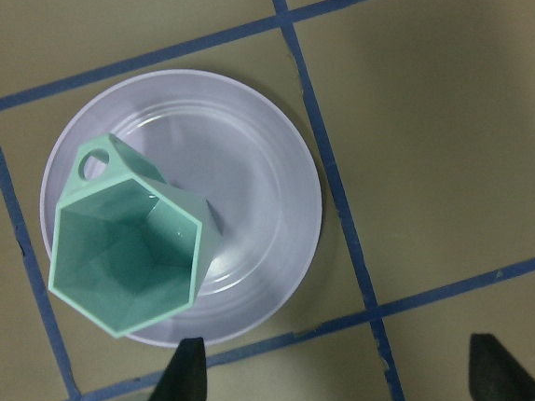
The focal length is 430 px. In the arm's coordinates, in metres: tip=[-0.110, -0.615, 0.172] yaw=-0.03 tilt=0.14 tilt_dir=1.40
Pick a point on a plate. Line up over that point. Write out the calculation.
Plate: pixel (220, 142)
Going straight down, the gripper lands at: (314, 271)
Gap right in the picture ~ -0.069 m
Gap up in the picture ~ 0.101 m
Picture right, in the arm's axes = (cos(yaw), sin(yaw)) = (cos(-0.03), sin(-0.03)) = (1.000, -0.030)
Picture up, in the arm's axes = (-sin(yaw), cos(yaw)) = (0.030, 1.000)
Move = gap right * picture right + gap up * picture up = -0.069 * (1.000, -0.030) + 0.101 * (0.030, 1.000) = (-0.066, 0.103) m
Target = tip + move = (-0.110, -0.615) + (-0.066, 0.103) = (-0.176, -0.512) m
Length of the move = sqrt((-0.066)**2 + 0.103**2) = 0.122 m
Lined up before the move (within 0.02 m)? 0.122 >= 0.02, so no
